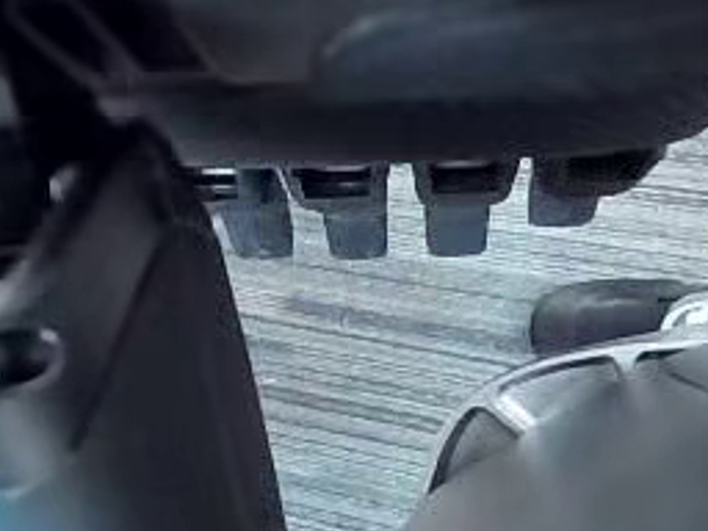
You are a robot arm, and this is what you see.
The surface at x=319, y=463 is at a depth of 633 millimetres.
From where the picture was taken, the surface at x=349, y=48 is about 58 millimetres away.
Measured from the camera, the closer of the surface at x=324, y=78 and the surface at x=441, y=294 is the surface at x=324, y=78.
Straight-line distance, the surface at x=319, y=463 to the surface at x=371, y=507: 53 millimetres.
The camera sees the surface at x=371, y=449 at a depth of 624 millimetres.
